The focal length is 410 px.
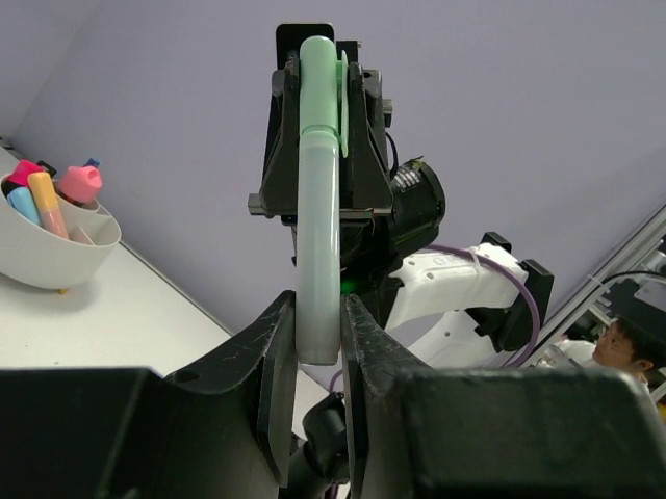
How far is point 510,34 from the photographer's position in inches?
27.52

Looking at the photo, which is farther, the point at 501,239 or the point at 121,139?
the point at 121,139

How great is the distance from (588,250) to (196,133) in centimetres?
76.9

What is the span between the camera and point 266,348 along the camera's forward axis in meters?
0.09

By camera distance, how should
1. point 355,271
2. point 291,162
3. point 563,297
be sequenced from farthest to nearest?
point 563,297 → point 355,271 → point 291,162

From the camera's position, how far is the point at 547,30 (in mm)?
694

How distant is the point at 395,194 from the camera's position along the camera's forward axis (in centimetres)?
31.2

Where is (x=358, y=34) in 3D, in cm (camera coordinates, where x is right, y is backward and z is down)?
(4.0, -71.6, -39.1)

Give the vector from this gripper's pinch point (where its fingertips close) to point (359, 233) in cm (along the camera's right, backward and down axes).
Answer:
(2.4, -16.7, -3.3)

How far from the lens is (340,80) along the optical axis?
161 millimetres

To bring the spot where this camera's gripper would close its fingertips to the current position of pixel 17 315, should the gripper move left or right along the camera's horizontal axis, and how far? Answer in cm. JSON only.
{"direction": "left", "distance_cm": 36.4}

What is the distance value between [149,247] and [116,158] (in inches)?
7.24

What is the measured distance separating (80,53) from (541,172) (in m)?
0.88

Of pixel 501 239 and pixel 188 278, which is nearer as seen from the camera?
pixel 501 239

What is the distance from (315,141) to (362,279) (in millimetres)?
211

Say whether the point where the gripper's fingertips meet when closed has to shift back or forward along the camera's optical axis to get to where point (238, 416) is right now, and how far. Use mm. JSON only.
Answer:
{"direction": "back", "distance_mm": 102}

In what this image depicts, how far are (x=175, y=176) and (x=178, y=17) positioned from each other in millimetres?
286

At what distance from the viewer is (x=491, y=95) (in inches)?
28.30

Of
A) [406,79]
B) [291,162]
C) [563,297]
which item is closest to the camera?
[291,162]

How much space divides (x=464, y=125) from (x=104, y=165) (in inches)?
27.17

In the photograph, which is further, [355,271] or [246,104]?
[246,104]

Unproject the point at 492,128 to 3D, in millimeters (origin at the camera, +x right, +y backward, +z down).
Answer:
(282, -729, -229)

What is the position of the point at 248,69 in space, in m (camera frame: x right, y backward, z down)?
(-0.160, -0.740, -0.341)

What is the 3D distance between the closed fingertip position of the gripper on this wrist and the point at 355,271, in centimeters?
19.3

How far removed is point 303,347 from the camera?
0.10m

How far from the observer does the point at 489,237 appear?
1.590 feet

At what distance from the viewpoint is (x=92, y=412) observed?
0.105ft
